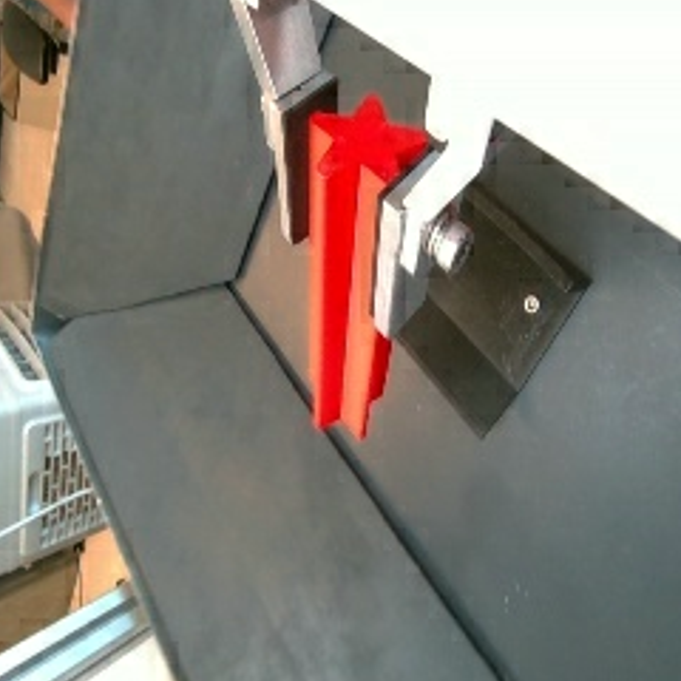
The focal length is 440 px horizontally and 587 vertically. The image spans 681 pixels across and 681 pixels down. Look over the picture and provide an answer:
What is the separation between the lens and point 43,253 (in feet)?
1.599

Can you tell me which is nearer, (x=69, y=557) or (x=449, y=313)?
(x=449, y=313)

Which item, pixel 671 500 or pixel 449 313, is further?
pixel 449 313

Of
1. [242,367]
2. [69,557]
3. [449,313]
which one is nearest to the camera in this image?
[449,313]

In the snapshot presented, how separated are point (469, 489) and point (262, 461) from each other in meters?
0.197

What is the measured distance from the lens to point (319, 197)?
12.2cm

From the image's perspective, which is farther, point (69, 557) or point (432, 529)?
point (69, 557)

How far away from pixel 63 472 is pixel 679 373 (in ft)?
3.918

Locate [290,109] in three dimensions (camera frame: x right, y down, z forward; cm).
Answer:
(-1.4, -4.9, 12.5)

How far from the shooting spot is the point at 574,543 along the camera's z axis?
0.323 meters

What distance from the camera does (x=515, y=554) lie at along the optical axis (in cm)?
34.9

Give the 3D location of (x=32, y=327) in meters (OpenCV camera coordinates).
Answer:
(-0.372, -0.012, 0.522)

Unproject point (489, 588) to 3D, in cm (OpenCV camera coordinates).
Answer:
(12.2, 15.3, 36.3)

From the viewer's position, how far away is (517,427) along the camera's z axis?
34.1 cm

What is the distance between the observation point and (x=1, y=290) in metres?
1.714

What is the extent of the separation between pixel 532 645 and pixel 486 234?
0.798 feet

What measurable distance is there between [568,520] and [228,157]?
394 millimetres

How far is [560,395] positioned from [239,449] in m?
0.292

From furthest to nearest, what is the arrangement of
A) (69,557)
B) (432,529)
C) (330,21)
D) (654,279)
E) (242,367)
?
(69,557), (242,367), (330,21), (432,529), (654,279)

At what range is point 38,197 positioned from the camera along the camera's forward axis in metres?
2.766

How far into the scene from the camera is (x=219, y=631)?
1.256 ft

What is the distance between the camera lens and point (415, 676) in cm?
35.8

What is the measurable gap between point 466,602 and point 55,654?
372mm
